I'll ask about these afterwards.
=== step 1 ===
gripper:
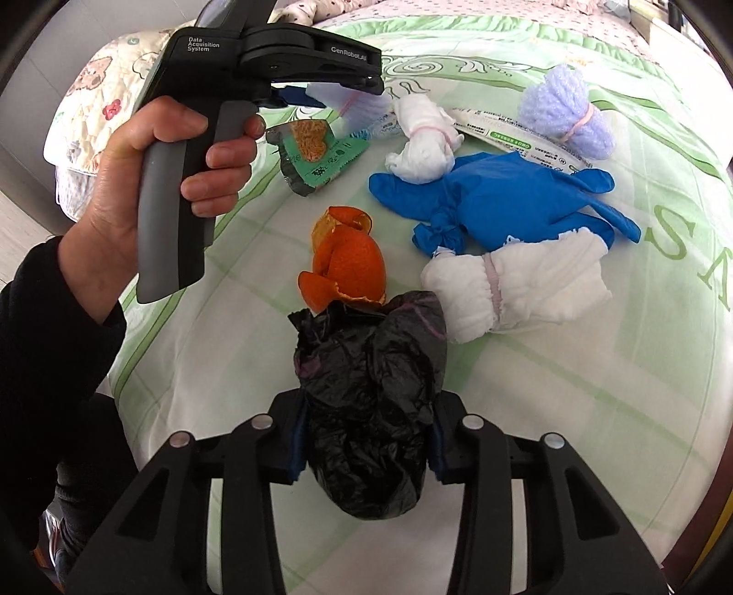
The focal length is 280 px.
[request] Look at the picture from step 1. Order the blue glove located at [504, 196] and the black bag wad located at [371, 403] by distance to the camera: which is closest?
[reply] the black bag wad
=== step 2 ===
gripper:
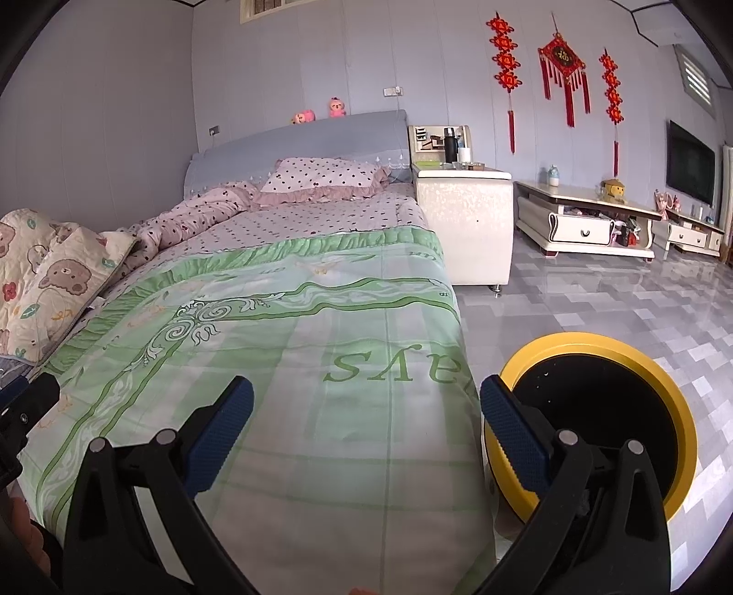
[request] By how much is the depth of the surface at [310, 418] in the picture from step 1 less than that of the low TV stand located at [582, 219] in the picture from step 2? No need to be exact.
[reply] 141 cm
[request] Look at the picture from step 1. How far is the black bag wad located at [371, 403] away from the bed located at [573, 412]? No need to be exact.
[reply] 9 cm
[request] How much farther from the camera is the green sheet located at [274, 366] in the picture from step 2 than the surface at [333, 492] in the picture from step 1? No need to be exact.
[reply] 26 cm
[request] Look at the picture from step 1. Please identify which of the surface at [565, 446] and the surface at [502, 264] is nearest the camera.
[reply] the surface at [565, 446]
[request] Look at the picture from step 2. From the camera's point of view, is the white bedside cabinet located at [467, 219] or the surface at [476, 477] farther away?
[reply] the white bedside cabinet located at [467, 219]
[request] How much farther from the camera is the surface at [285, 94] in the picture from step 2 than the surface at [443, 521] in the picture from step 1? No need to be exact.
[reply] 182 cm
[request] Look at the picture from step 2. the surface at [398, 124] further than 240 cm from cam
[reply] no
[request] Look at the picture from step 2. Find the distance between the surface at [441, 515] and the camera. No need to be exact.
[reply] 16 cm
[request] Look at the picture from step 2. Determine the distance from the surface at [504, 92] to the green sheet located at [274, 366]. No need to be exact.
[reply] 257 cm
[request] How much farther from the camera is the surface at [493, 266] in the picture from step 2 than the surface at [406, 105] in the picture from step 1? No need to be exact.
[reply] 111 cm
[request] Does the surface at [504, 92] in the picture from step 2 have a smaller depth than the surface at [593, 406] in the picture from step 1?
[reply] no
